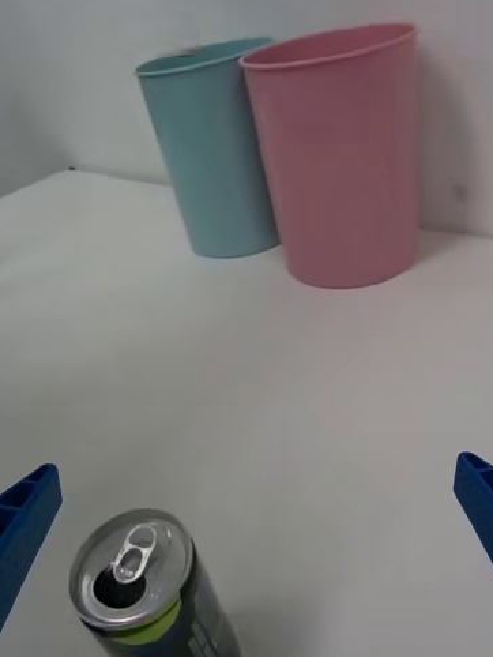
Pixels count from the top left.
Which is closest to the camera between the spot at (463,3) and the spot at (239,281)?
spot at (463,3)
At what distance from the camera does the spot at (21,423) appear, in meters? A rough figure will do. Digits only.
0.47
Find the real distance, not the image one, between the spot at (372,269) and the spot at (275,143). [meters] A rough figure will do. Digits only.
0.16
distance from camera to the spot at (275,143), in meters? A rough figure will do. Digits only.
0.49
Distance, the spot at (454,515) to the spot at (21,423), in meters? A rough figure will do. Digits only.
0.36
